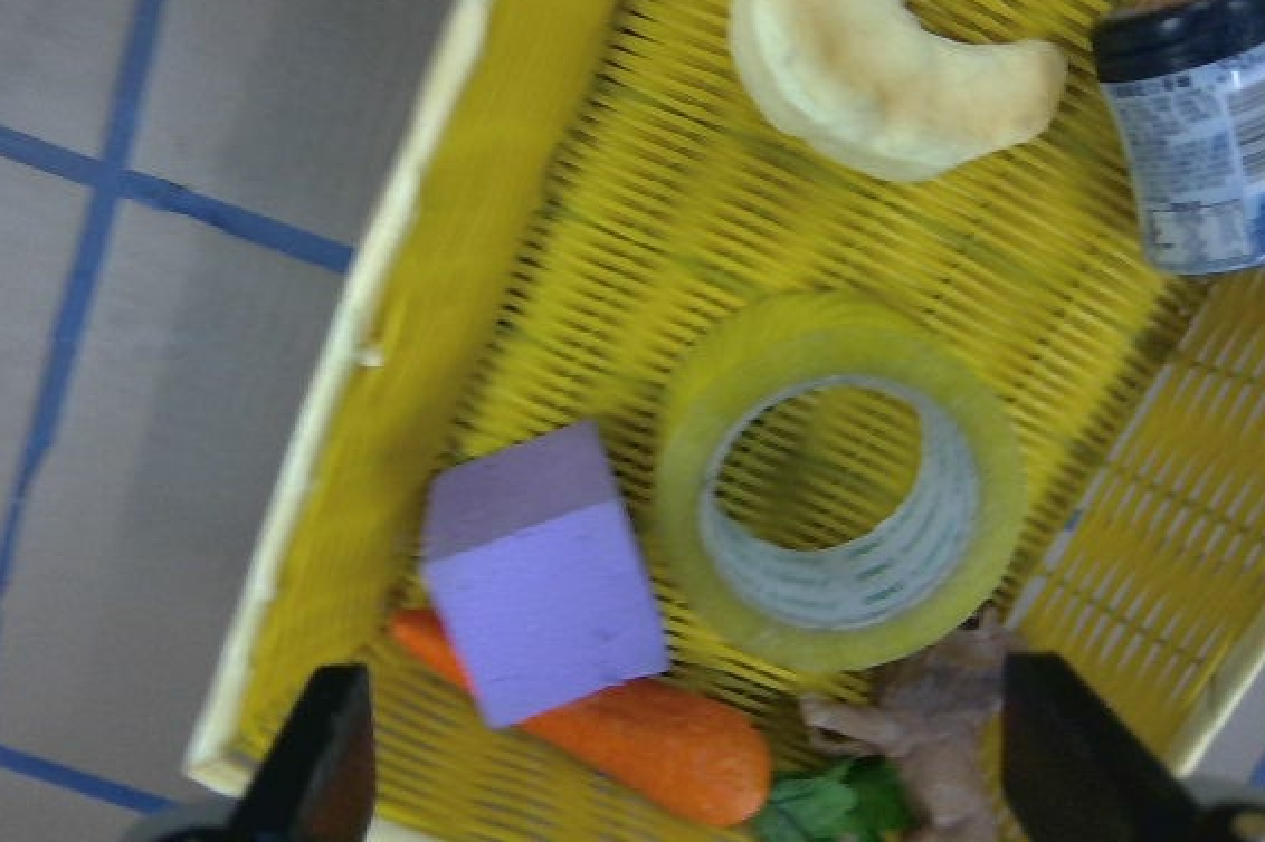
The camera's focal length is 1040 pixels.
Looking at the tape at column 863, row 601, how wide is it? 111 millimeters.
